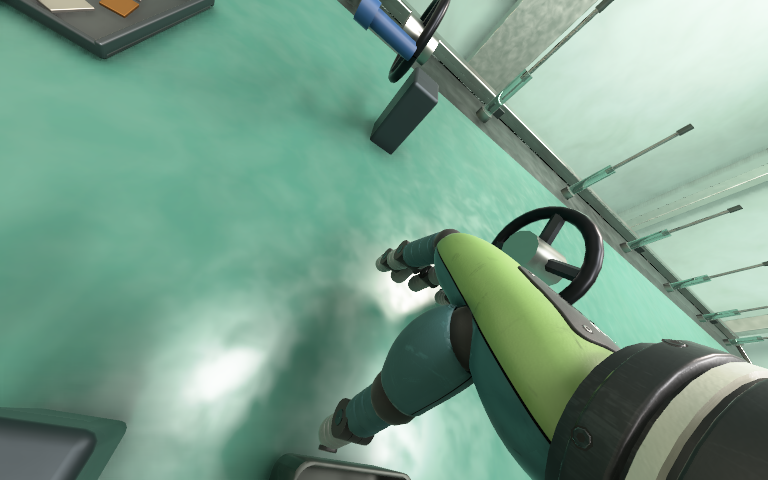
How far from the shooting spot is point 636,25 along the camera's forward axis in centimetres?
200.8

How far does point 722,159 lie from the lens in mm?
2688

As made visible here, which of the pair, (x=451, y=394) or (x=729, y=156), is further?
(x=729, y=156)

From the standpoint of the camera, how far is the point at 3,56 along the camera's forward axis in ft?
0.648

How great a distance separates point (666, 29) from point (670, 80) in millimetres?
439

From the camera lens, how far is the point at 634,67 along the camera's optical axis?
7.241 ft

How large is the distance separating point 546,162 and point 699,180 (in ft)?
10.741

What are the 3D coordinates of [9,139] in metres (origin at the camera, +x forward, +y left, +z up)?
(0.179, 0.248, 0.067)

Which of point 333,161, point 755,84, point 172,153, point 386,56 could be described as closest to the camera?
point 172,153

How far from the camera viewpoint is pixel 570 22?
6.417 feet

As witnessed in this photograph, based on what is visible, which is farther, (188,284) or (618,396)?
(188,284)

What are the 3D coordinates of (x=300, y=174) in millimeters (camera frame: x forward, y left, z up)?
(311, 96, 75)

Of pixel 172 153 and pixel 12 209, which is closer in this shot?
pixel 12 209

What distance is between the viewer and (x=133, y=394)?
16.1 cm

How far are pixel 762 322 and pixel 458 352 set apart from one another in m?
3.328

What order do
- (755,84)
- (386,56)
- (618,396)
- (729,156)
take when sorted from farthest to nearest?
(729,156)
(755,84)
(386,56)
(618,396)

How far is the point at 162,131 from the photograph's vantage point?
0.790ft

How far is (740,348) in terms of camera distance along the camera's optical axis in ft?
6.463

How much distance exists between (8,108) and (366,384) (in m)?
0.334

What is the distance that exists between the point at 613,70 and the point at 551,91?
446 mm

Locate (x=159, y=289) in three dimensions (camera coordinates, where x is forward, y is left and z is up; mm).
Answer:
(190, 158, -35)

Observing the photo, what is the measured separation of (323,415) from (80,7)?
0.410 m

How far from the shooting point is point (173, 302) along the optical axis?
191 millimetres
